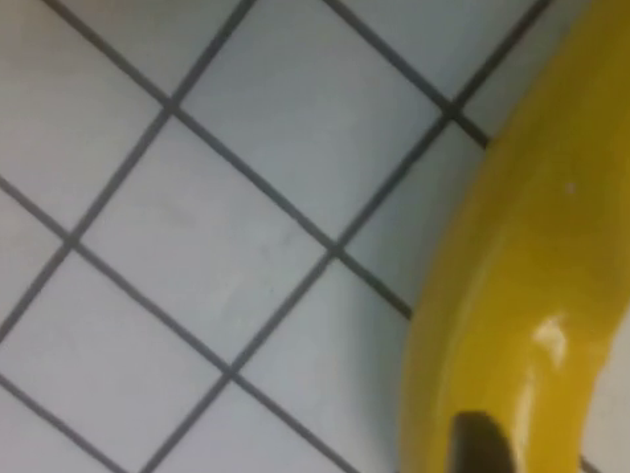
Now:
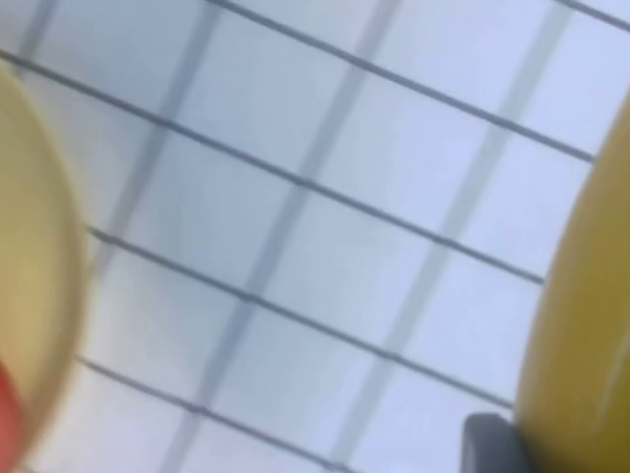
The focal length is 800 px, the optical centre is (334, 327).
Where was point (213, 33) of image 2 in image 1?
out of view
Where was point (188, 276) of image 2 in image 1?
out of view
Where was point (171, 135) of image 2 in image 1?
out of view
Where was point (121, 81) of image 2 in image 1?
out of view
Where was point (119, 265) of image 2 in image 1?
out of view
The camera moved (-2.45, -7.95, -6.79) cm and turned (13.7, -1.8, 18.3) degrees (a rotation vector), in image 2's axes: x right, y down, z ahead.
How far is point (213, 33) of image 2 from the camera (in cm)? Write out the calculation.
Match in image 1: out of view, so can't triangulate
Estimated depth: about 25.0 cm
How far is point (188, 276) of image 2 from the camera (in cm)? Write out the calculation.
Match in image 1: out of view, so can't triangulate
Estimated depth: about 25.7 cm
